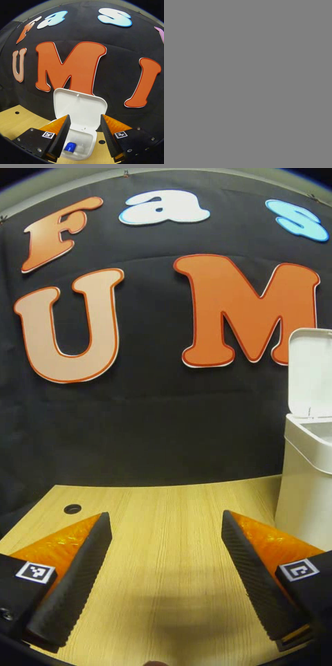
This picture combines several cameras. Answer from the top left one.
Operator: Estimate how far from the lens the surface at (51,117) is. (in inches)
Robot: 19.4in
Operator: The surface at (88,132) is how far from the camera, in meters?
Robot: 0.234m
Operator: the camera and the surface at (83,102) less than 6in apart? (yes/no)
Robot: no
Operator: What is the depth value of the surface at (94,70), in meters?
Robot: 0.292m
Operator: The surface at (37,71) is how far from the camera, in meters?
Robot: 0.358m
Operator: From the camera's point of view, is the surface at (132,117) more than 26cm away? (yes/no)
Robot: yes
